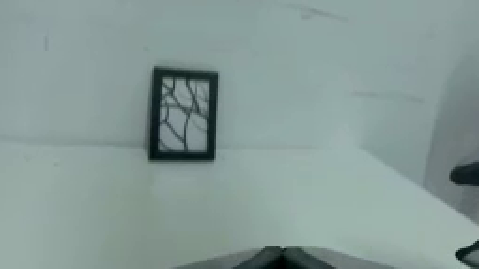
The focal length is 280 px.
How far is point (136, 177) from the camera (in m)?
0.386
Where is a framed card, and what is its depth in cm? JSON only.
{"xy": [185, 113], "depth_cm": 47.0}
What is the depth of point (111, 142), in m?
0.452
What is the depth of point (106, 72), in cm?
42.3
